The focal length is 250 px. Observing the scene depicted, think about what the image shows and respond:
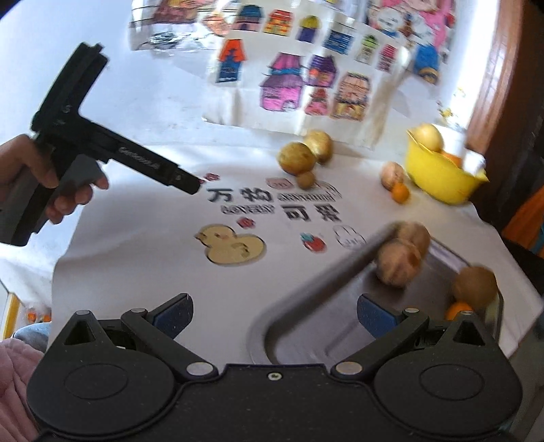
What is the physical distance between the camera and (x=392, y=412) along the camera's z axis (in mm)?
39

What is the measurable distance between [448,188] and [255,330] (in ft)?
1.50

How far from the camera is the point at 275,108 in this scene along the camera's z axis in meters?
0.41

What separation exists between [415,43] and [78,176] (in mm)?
613

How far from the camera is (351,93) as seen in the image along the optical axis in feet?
1.38

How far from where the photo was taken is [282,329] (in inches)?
7.39

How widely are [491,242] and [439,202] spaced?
0.483 feet

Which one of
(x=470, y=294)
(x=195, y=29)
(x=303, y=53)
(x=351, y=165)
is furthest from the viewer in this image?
(x=351, y=165)

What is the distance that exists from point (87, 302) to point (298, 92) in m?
0.43

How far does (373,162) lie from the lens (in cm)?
52.3

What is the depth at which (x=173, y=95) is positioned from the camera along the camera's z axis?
0.35 metres

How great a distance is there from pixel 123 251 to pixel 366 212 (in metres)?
0.32

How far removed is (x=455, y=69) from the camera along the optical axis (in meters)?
0.40

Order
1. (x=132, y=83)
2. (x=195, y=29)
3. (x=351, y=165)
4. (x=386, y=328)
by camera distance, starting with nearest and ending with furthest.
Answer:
1. (x=386, y=328)
2. (x=195, y=29)
3. (x=132, y=83)
4. (x=351, y=165)

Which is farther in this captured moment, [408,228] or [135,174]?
[135,174]

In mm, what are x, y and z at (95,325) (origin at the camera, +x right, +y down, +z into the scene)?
(-60, 30, 66)

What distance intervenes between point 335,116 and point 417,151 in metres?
0.18

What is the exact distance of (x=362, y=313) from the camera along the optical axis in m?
0.12

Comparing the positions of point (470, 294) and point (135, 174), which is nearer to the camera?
point (470, 294)

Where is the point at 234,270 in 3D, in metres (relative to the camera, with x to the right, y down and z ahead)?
(-0.037, 0.033, 0.231)

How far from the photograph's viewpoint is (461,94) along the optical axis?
427mm

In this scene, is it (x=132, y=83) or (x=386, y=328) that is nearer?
(x=386, y=328)

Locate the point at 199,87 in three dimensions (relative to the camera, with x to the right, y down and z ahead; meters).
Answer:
(-0.125, -0.243, 0.355)
